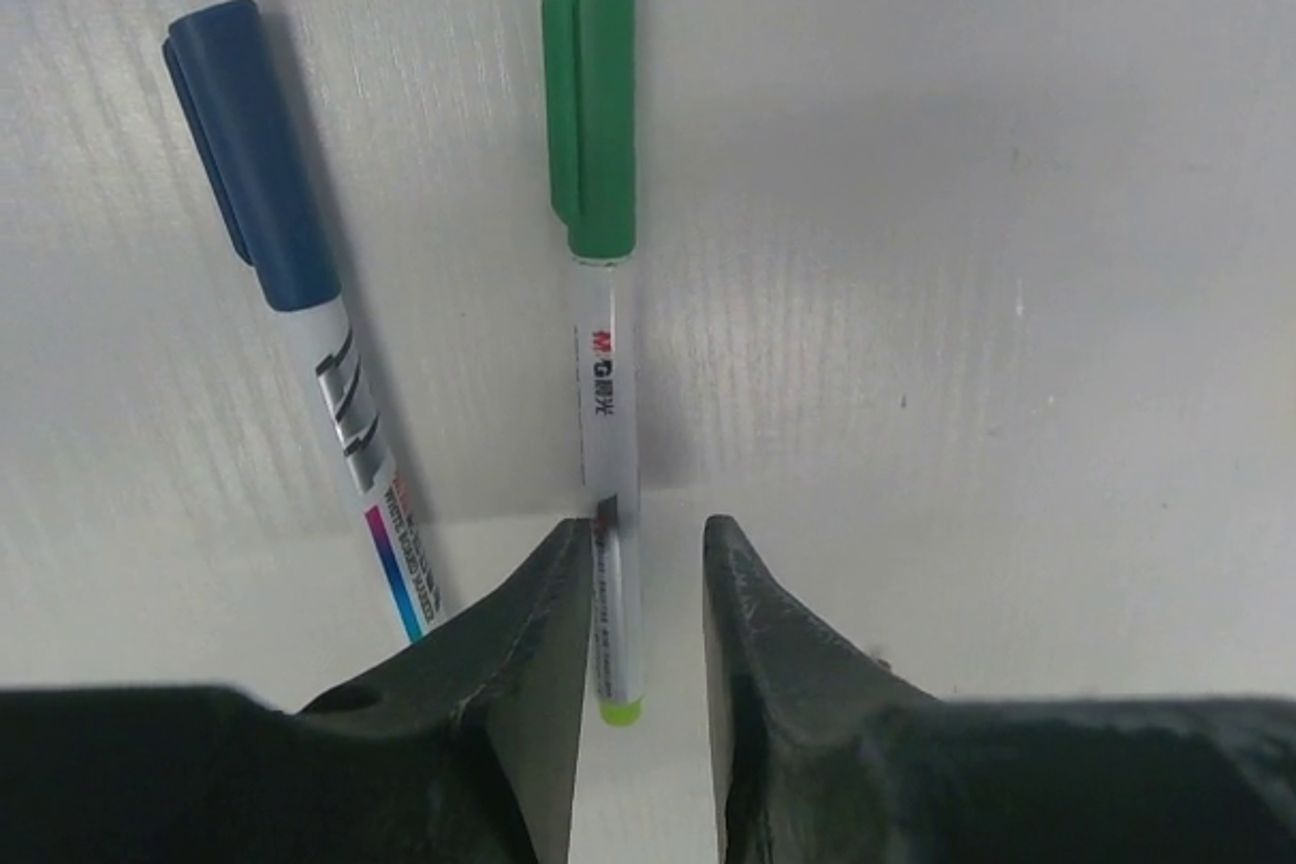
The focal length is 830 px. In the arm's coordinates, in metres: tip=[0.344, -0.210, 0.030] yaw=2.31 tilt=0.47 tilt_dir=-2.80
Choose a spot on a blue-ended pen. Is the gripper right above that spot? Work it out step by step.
Blue-ended pen: at (216, 50)
Going straight down, the gripper lands at: (642, 512)
Offset right in the picture ≈ -0.056 m
Offset up in the picture ≈ 0.080 m
Picture right, in the arm's axes = (cos(yaw), sin(yaw)) = (cos(2.31), sin(2.31)) = (-0.674, 0.739)
Picture up, in the arm's axes = (-sin(yaw), cos(yaw)) = (-0.739, -0.674)
Move = offset right · picture right + offset up · picture up = -0.056 · (-0.674, 0.739) + 0.080 · (-0.739, -0.674) = (-0.021, -0.095) m
New position = tip + move = (0.344, -0.210) + (-0.021, -0.095) = (0.323, -0.305) m
Length of the move = √((-0.021)² + (-0.095)²) = 0.097 m
Lined up (within 0.02 m)? 0.097 ≥ 0.02, so no
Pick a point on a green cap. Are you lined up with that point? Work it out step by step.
Green cap: at (590, 3)
Going straight down, the gripper lands at: (642, 512)
Offset right in the picture ≈ -0.008 m
Offset up in the picture ≈ 0.086 m
Picture right, in the arm's axes = (cos(yaw), sin(yaw)) = (cos(2.31), sin(2.31)) = (-0.674, 0.739)
Picture up, in the arm's axes = (-sin(yaw), cos(yaw)) = (-0.739, -0.674)
Move = offset right · picture right + offset up · picture up = -0.008 · (-0.674, 0.739) + 0.086 · (-0.739, -0.674) = (-0.058, -0.064) m
New position = tip + move = (0.344, -0.210) + (-0.058, -0.064) = (0.286, -0.274) m
Length of the move = √((-0.058)² + (-0.064)²) = 0.086 m
Lined up (within 0.02 m)? 0.086 ≥ 0.02, so no
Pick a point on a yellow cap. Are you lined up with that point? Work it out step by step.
Yellow cap: at (620, 715)
Going straight down, the gripper lands at: (642, 512)
Offset right in the picture ≈ -0.006 m
Offset up in the picture ≈ -0.048 m
Picture right, in the arm's axes = (cos(yaw), sin(yaw)) = (cos(2.31), sin(2.31)) = (-0.674, 0.739)
Picture up, in the arm's axes = (-sin(yaw), cos(yaw)) = (-0.739, -0.674)
Move = offset right · picture right + offset up · picture up = -0.006 · (-0.674, 0.739) + (-0.048) · (-0.739, -0.674) = (0.040, 0.028) m
New position = tip + move = (0.344, -0.210) + (0.040, 0.028) = (0.384, -0.182) m
Length of the move = √(0.040² + 0.028²) = 0.049 m
Lined up (within 0.02 m)? 0.049 ≥ 0.02, so no
